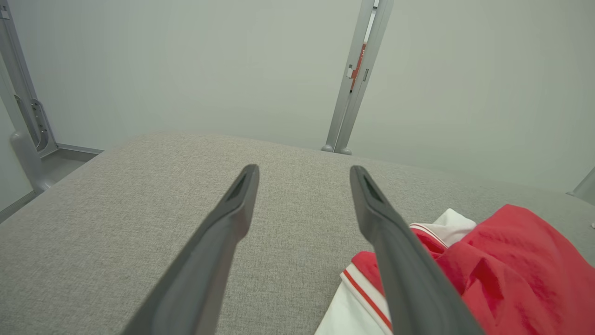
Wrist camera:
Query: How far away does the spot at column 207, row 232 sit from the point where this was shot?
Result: 6.9 cm
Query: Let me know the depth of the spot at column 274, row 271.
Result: 21.6 cm
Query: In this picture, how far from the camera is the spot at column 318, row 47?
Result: 63.2 cm
